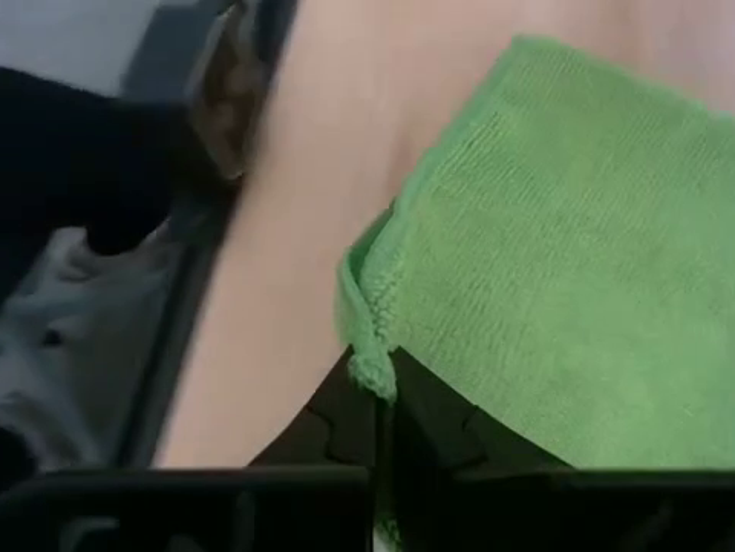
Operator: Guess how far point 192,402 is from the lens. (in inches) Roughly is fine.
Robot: 6 in from the camera.
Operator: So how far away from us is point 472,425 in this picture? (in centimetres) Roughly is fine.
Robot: Around 7 cm.
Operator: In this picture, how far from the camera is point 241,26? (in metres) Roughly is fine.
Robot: Around 0.17 m.
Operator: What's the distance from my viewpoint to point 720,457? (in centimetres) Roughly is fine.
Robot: 15 cm or so.
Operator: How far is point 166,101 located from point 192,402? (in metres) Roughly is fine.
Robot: It's about 0.09 m.
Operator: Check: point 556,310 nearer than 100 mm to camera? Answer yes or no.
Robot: No
